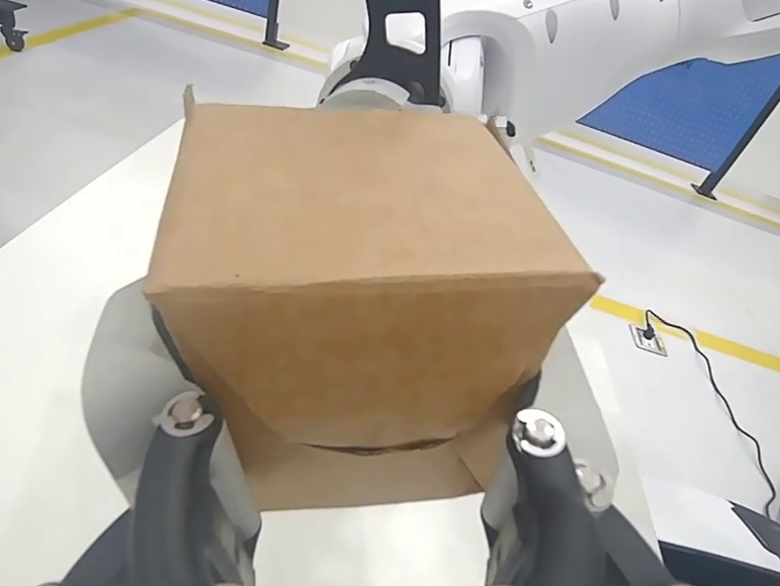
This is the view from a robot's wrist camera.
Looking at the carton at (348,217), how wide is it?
2.9in
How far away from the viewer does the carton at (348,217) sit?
3.6in
